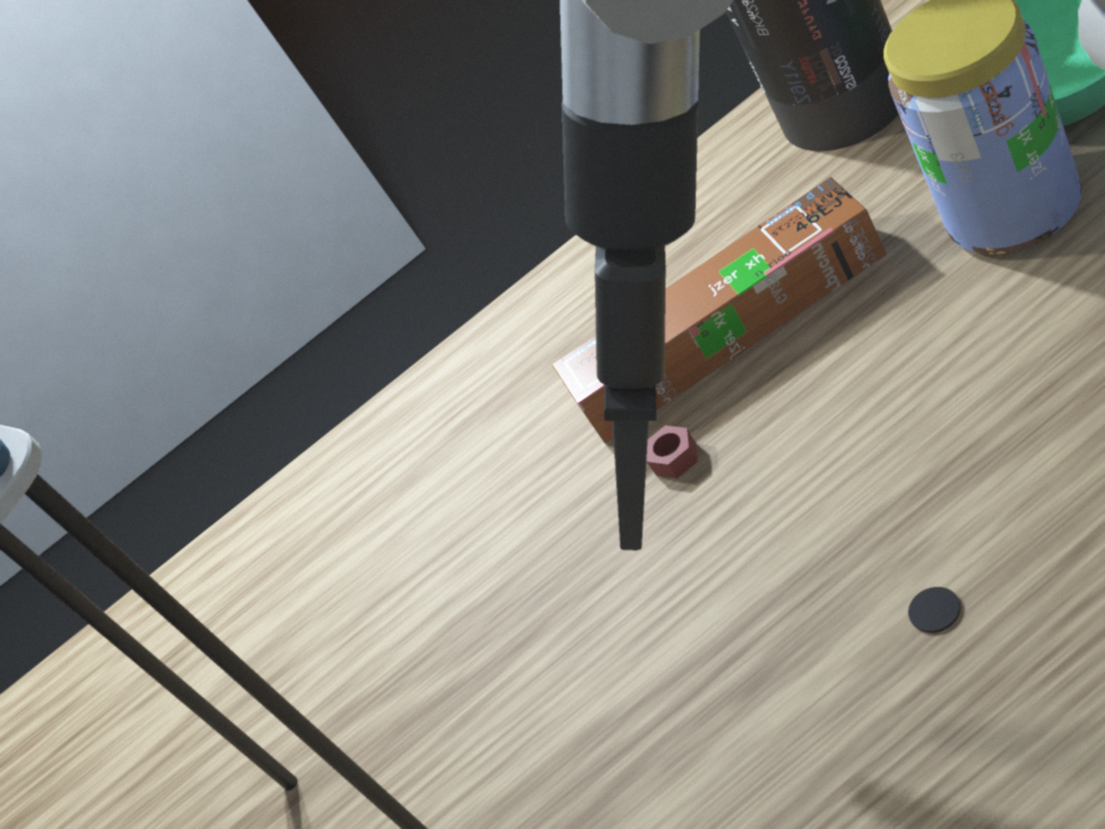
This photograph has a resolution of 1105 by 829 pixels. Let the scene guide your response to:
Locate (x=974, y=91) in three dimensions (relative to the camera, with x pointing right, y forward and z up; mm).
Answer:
(213, 790, 163)

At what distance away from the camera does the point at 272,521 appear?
1016 millimetres

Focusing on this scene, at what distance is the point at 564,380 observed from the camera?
91.3cm

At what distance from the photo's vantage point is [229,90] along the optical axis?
6.537 ft

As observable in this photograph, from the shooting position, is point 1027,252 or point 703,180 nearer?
point 1027,252

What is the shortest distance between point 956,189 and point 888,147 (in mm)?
142

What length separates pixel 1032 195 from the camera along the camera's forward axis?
83.6 centimetres

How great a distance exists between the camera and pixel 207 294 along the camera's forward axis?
6.939 ft

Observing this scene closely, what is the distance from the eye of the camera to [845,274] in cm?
91.1

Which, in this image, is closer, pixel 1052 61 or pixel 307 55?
pixel 1052 61

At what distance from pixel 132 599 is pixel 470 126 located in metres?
1.49

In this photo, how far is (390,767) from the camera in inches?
32.95

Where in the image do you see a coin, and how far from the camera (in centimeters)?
(934,610), 74.3 centimeters

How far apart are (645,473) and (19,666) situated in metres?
1.60

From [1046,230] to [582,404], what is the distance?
273 mm

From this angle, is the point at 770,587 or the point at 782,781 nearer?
the point at 782,781

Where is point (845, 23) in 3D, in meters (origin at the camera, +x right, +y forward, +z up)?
(0.175, 0.935, 0.233)

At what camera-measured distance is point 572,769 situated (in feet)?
2.57

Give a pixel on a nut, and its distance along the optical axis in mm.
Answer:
[675,460], 868 mm
